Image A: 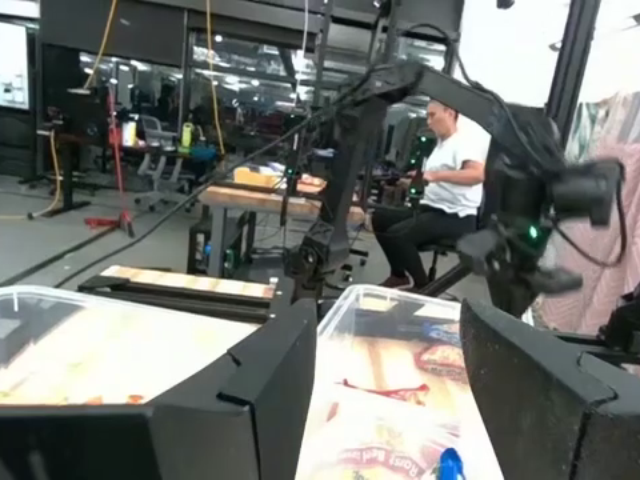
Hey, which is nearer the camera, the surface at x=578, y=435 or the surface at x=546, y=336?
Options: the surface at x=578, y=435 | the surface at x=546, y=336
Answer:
the surface at x=578, y=435
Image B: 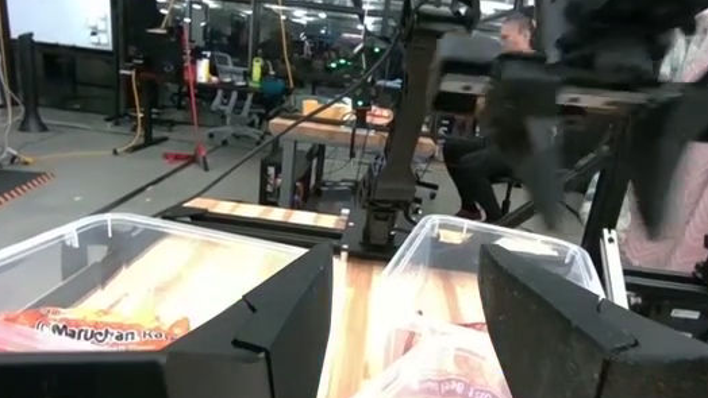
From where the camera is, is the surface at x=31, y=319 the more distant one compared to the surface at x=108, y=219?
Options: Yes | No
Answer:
No
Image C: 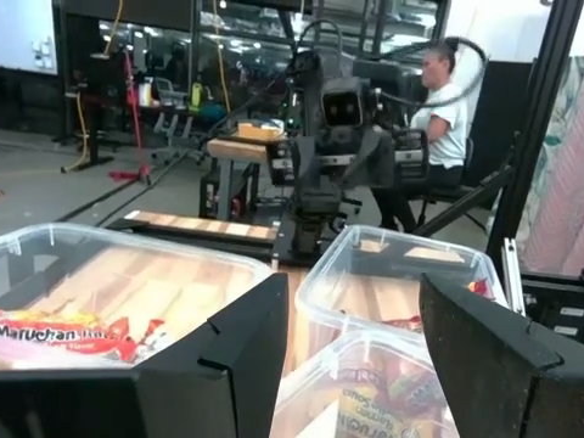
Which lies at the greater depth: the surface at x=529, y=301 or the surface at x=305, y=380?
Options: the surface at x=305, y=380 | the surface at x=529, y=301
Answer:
the surface at x=529, y=301
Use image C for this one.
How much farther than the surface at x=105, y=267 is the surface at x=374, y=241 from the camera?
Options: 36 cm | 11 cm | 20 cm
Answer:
11 cm
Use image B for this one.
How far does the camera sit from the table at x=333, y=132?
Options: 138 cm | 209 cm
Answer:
209 cm
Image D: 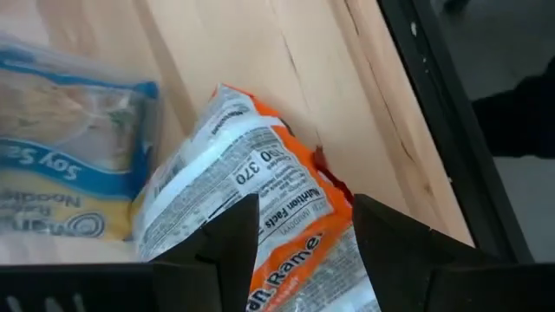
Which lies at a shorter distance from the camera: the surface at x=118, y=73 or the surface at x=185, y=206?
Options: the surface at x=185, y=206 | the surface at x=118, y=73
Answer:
the surface at x=185, y=206
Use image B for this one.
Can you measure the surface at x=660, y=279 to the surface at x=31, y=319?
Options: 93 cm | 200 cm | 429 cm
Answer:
93 cm
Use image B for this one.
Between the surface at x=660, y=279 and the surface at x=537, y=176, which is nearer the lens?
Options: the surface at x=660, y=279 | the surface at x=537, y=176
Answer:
the surface at x=537, y=176
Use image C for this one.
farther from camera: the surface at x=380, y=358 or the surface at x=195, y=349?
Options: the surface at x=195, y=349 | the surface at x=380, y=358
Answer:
the surface at x=380, y=358
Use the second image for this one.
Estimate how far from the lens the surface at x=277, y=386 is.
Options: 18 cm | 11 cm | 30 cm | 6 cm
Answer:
6 cm
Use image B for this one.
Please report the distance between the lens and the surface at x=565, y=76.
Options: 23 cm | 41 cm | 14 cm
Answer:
23 cm
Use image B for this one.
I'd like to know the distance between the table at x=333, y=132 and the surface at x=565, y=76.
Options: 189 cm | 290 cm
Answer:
189 cm
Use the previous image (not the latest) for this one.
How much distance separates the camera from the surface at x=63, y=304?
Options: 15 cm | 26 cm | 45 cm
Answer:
45 cm
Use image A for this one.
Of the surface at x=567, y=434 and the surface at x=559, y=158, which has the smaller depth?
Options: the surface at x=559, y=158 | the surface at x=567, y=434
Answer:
the surface at x=567, y=434
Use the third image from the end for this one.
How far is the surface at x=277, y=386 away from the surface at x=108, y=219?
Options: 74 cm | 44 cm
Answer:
44 cm
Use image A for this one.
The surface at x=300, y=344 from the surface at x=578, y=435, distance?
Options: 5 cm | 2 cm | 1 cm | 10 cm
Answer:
5 cm
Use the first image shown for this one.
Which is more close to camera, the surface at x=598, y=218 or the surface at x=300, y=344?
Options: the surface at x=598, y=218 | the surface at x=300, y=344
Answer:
the surface at x=300, y=344
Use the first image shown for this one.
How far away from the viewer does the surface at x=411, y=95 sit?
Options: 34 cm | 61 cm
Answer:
61 cm
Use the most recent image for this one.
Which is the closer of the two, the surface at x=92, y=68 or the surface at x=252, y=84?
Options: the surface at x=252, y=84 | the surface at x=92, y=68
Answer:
the surface at x=252, y=84
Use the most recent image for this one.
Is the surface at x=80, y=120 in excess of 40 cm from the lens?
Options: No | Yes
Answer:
No
